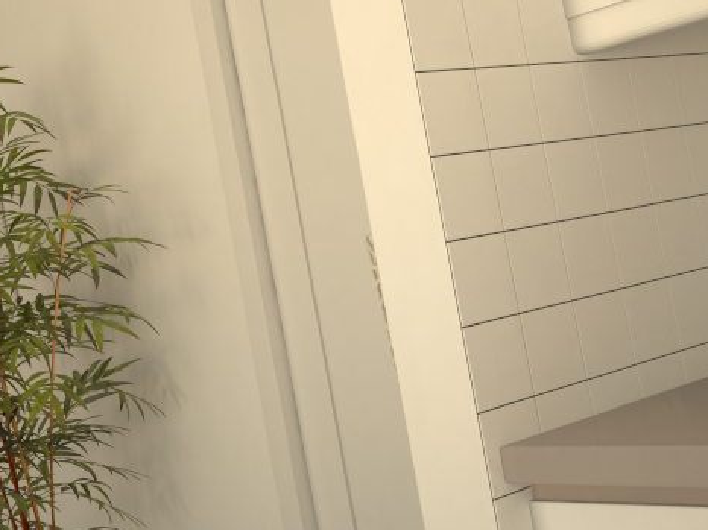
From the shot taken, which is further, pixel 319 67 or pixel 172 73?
pixel 172 73

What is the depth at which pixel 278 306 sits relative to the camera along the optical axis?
9.11 ft

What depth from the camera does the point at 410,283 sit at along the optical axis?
1.55 m

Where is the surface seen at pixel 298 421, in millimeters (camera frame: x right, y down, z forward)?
(-115, 321, 2780)

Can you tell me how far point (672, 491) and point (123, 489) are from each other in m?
2.10

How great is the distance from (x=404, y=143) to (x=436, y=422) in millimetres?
321

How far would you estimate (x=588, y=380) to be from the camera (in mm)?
1630

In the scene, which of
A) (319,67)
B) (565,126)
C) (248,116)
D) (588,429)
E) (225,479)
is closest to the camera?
(588,429)

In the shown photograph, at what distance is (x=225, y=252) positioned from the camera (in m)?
2.84

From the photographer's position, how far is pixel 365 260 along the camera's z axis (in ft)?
8.44

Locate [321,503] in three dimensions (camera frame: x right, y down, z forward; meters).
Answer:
(-0.07, 0.48, 2.76)

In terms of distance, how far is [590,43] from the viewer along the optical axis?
1661mm

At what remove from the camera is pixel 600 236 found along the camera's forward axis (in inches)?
66.0

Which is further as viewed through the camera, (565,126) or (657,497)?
(565,126)

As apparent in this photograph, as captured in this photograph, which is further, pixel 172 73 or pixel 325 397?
pixel 172 73

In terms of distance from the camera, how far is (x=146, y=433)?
317 centimetres

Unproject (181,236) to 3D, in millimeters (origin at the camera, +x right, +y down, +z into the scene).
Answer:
(-380, -64, 2952)

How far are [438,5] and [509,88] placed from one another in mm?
140

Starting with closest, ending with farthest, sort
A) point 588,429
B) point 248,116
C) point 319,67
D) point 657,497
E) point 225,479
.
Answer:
point 657,497, point 588,429, point 319,67, point 248,116, point 225,479

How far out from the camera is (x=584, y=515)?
1478 millimetres

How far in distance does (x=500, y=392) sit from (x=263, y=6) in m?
1.38

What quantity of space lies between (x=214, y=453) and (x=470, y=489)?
151 centimetres

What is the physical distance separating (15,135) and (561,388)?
87.0 inches
